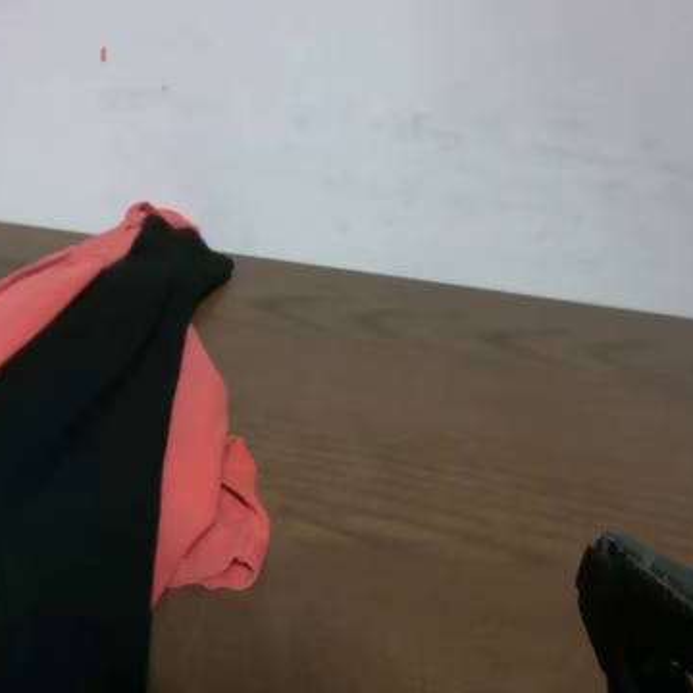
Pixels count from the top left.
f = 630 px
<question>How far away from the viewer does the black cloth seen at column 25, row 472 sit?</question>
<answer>29 cm</answer>
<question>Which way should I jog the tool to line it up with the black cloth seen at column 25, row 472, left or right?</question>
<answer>Left</answer>
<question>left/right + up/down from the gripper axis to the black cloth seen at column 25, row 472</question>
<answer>Left: 12 cm and down: 11 cm</answer>
